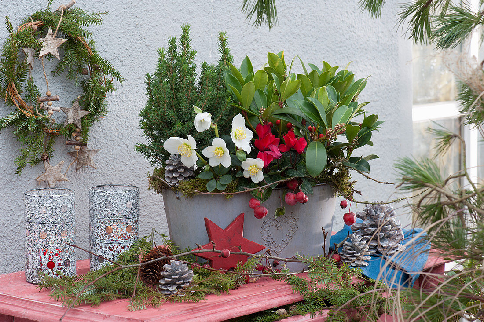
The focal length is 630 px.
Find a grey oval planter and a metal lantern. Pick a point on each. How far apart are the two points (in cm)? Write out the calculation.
Grey oval planter: pixel (255, 229), depth ≈ 131.9 cm
Metal lantern: pixel (49, 232), depth ≈ 125.5 cm
Difference in the image plane ≈ 40.9 cm
Depth difference = 131.9 - 125.5 = 6.4 cm
Total distance = √(difference in the image plane² + depth difference²) = √(40.9² + 6.4²) = 41.4 cm
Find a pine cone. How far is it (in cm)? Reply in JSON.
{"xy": [380, 229], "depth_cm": 139.8}
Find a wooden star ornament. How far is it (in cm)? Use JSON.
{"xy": [228, 243], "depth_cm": 128.4}
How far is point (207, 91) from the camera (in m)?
1.321
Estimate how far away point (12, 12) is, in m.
1.457
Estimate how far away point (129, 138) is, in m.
1.717
